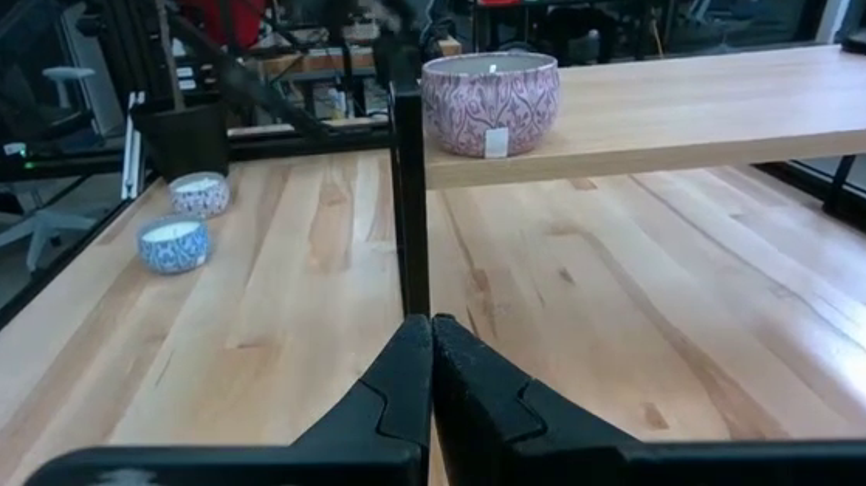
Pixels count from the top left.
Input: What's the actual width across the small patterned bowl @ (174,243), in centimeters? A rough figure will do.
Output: 6
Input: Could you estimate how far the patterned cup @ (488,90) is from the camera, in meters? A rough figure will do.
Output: 0.20
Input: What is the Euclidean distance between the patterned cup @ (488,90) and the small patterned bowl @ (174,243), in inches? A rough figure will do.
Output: 13
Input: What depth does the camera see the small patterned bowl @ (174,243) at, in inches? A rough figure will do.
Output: 17
